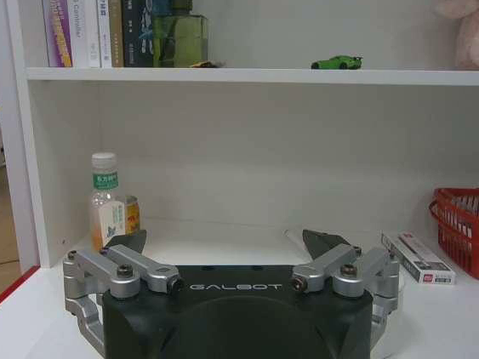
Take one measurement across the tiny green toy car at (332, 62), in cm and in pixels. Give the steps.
Physical size ≈ 7.4 cm
Edges: (314, 62), (361, 62)
Apparent size = 361 − 314 = 47 px
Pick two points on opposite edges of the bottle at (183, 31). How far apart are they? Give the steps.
Physical size ≈ 9.4 cm
Edges: (153, 31), (207, 31)
Apparent size = 207 − 153 = 54 px
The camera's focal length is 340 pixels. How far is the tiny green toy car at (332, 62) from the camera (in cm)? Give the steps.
Depth = focal length × physical size ÷ apparent size = 340 × 7.4 ÷ 47 = 53.5 cm
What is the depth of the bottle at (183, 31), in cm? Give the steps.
Depth = focal length × physical size ÷ apparent size = 340 × 9.4 ÷ 54 = 59.2 cm
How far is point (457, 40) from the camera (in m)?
0.581
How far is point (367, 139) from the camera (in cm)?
68.7
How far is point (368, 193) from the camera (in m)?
0.713
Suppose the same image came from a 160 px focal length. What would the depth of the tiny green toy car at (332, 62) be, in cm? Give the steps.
Depth = focal length × physical size ÷ apparent size = 160 × 7.4 ÷ 47 = 25.2 cm
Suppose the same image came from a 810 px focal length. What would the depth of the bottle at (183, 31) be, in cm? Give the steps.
Depth = focal length × physical size ÷ apparent size = 810 × 9.4 ÷ 54 = 141.0 cm
